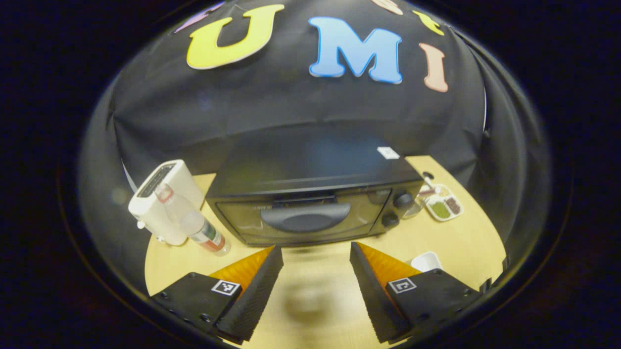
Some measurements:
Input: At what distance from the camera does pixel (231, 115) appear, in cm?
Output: 47.9
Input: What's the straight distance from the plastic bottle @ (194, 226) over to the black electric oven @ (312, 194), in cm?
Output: 22.0
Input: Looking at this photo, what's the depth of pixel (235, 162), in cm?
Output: 24.2
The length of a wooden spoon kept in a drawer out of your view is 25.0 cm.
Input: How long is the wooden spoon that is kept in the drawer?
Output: The wooden spoon is 25.0 cm long.
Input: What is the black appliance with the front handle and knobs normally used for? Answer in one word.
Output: Cooking
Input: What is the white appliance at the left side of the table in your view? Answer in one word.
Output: Toaster
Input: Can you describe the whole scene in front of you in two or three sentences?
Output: A light wood-coloured table holds several items, including a black appliance with a front handle and knobs, a white appliance and a clear bottle. Behind the table hangs a dark cloth decorated with large colourful letters. The two jaws of your gripper reach in from the bottom of the view.
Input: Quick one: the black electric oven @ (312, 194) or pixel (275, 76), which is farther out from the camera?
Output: pixel (275, 76)
